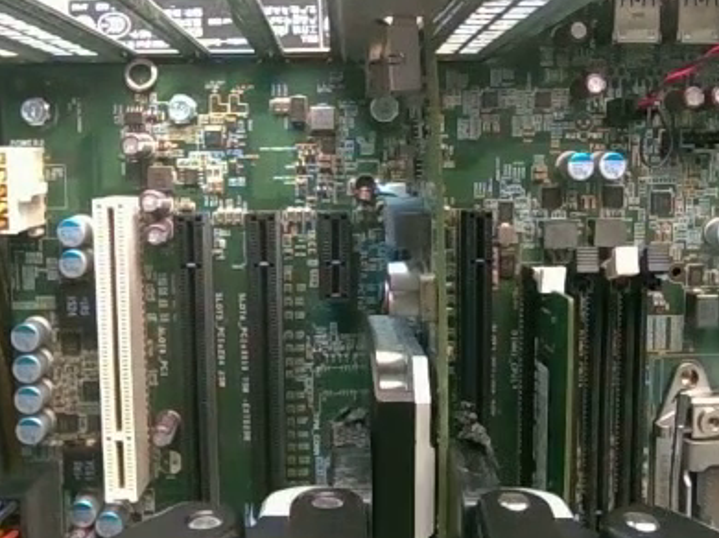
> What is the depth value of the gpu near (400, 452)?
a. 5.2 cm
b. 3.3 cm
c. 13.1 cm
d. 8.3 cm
c
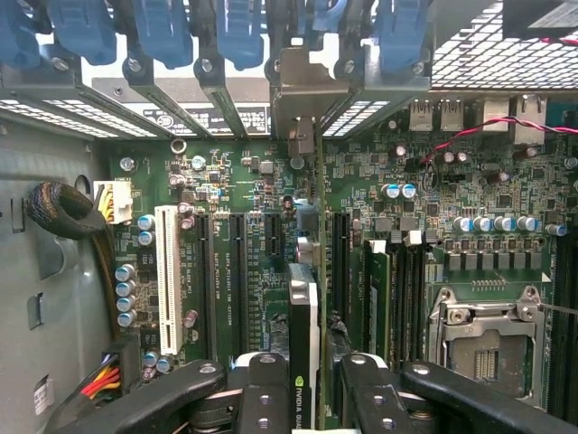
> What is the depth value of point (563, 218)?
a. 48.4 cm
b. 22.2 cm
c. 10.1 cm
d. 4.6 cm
b
